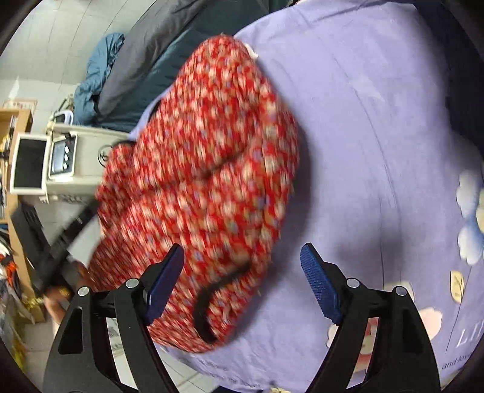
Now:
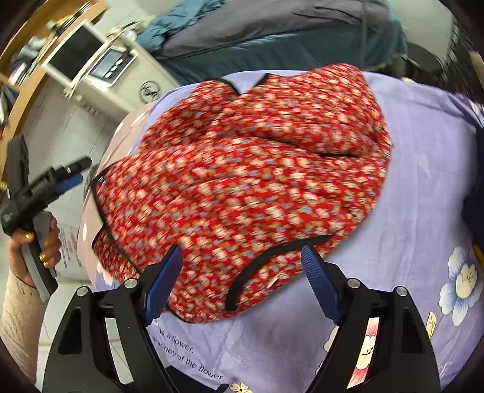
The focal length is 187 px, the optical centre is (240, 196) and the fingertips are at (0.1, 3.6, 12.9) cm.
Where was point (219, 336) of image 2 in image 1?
[238, 353]
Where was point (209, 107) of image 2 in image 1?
[120, 174]
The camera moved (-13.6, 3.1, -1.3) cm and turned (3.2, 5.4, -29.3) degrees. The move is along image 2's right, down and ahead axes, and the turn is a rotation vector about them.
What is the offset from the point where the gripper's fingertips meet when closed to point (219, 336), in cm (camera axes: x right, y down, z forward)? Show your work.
In image 1: (238, 353)
Lens distortion: too large to triangulate
Depth by eye: about 23.0 cm
Right of the camera: about -3.2 cm
Down from the camera: about 21.9 cm
Offset = (right, down, depth) - fingertips = (-3.2, 21.9, 23.0) - (0.1, 3.6, 12.9) = (-3.3, 18.3, 10.1) cm
Is that point where the fingertips would close? no
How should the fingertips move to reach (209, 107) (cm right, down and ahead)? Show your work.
In image 1: (120, 174)
Lens distortion: too large to triangulate
Depth by eye: about 27.6 cm
Right of the camera: about -5.0 cm
Down from the camera: about -14.5 cm
Offset = (right, down, depth) - fingertips = (-5.0, -14.5, 27.6) - (0.1, 3.6, 12.9) = (-5.1, -18.1, 14.7) cm
Is that point where the fingertips would close? no
